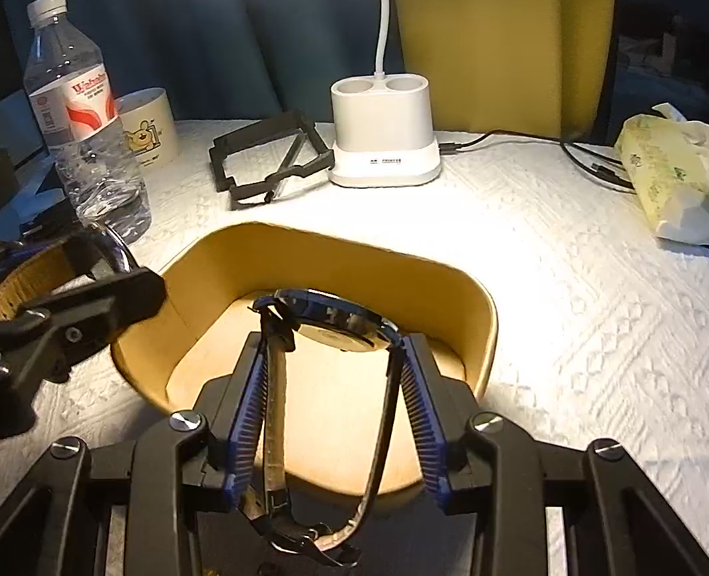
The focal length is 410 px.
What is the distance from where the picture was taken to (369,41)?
0.38m

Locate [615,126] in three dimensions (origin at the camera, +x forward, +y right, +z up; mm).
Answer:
(356, 290, 167)

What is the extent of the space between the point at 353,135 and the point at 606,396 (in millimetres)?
297

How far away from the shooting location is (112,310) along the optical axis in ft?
0.38

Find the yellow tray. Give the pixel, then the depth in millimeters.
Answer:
(481, 307), 168 millimeters

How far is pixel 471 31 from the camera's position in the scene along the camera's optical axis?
0.31 metres

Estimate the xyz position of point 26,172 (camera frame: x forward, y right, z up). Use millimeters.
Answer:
(488, -536, 172)

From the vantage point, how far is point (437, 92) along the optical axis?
0.38 metres

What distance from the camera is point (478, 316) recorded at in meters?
0.17

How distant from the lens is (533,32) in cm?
28.9

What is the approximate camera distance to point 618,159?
1.072 feet

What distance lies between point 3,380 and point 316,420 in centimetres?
14.2

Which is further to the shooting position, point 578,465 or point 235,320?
point 235,320

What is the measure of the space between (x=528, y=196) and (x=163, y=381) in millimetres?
297

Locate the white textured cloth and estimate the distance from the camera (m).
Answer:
(640, 367), 0.183 m

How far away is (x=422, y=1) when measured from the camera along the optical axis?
31.0 centimetres

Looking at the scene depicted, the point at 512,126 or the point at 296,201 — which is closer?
the point at 296,201

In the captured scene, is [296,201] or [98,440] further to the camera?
[296,201]

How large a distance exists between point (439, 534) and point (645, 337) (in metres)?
0.16
